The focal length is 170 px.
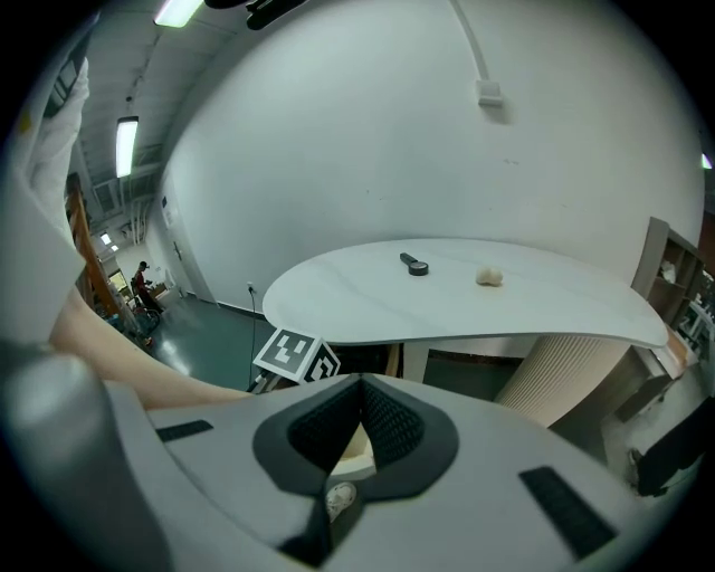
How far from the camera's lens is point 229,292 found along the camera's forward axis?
1.668 meters

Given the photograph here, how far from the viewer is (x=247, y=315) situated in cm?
177.0

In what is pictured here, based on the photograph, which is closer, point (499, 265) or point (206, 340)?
point (499, 265)

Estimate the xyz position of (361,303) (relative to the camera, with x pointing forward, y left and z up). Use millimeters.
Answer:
(326, -1, -31)

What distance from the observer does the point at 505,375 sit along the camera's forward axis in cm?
77.1

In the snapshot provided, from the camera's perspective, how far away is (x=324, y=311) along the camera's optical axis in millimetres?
320

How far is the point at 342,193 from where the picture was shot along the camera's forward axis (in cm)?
72.2

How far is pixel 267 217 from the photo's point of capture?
952mm

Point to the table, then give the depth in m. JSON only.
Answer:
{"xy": [469, 296], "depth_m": 0.291}

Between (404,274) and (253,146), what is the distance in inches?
46.06

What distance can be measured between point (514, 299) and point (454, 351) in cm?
81.7

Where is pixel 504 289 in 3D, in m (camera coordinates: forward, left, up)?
(0.288, -0.297, -0.005)

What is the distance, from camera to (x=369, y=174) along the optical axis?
2.103 ft

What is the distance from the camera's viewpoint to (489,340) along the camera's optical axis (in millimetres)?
802

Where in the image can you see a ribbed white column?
(559, 385)

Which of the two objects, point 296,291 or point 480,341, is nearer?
point 296,291

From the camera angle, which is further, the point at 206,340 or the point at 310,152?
the point at 206,340

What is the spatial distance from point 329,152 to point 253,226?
75.1 cm

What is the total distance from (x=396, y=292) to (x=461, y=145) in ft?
2.055
